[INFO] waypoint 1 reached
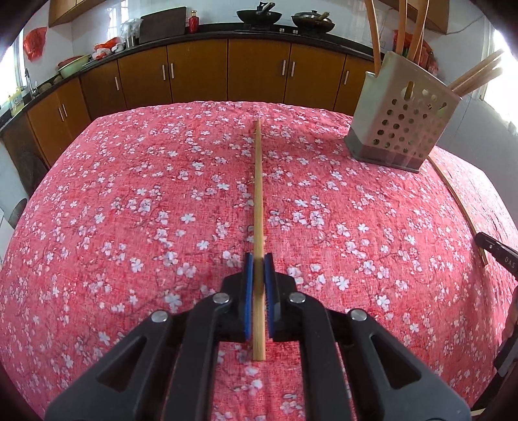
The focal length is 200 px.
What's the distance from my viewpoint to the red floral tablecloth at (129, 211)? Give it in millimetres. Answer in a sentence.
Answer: The estimated depth of the red floral tablecloth at (129, 211) from the camera is 147 mm.
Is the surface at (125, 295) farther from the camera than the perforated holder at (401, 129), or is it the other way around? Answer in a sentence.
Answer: Of the surface at (125, 295) and the perforated holder at (401, 129), the more remote from the camera is the perforated holder at (401, 129).
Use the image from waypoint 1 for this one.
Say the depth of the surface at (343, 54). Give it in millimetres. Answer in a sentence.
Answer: The camera is separated from the surface at (343, 54) by 899 mm.
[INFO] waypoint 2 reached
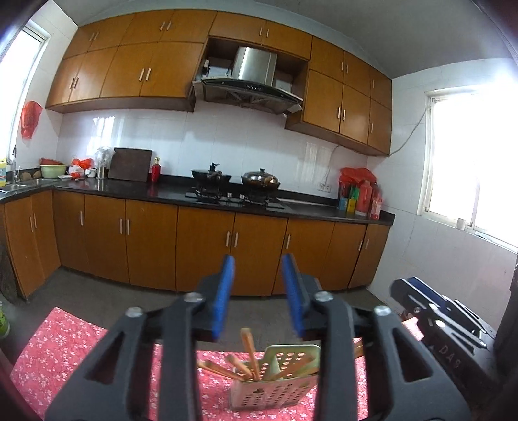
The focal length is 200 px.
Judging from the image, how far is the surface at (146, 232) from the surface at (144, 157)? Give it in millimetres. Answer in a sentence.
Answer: Going straight from the surface at (146, 232) to the surface at (144, 157) covers 754 mm.
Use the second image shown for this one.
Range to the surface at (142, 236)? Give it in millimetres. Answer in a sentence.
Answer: From where the picture was taken, the surface at (142, 236) is about 1178 mm away.
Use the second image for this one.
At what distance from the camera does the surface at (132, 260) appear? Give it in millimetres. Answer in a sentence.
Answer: By my estimate, the surface at (132, 260) is 1196 mm from the camera.
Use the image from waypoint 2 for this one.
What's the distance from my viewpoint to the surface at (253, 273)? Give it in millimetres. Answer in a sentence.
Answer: The z-distance from the camera to the surface at (253, 273) is 1435 mm.
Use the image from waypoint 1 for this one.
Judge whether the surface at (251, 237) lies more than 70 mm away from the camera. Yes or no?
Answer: yes
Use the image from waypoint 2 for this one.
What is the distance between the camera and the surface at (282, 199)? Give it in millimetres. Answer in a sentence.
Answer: The surface at (282, 199) sits 1946 mm from the camera.
